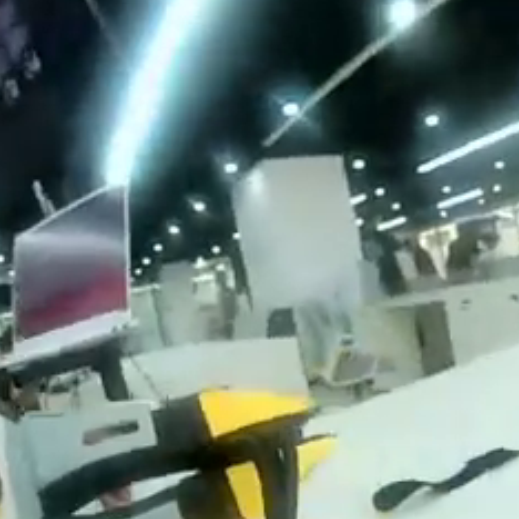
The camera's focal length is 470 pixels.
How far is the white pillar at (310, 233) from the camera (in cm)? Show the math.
Actual size ≈ 118.9 cm
Endpoints: (241, 243), (355, 227)
Size in pixels = √((355 - 241)² + (243 - 227)²) = 115 px
Depth = focal length × actual size / size in pixels = 470 × 118.9 / 115 = 485.9 cm
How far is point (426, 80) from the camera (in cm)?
398.3
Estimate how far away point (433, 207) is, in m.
4.92
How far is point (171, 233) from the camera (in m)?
5.19
